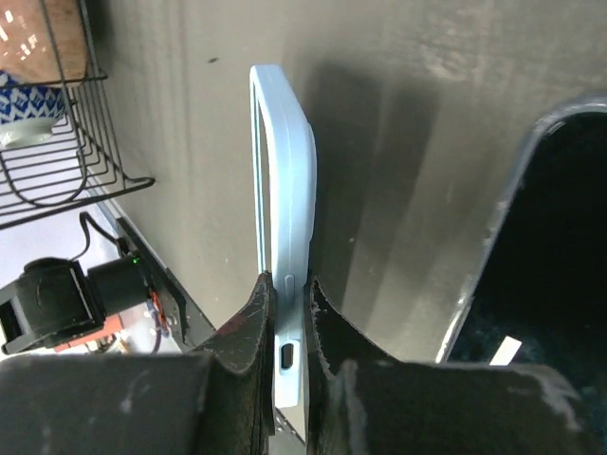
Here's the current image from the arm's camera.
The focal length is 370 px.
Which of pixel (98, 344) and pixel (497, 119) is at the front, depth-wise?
pixel (497, 119)

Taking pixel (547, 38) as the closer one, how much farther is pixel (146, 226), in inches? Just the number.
13.6

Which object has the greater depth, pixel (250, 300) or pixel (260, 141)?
pixel (260, 141)

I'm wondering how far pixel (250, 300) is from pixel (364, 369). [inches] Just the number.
3.1

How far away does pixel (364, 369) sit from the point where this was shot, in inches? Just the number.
1.4

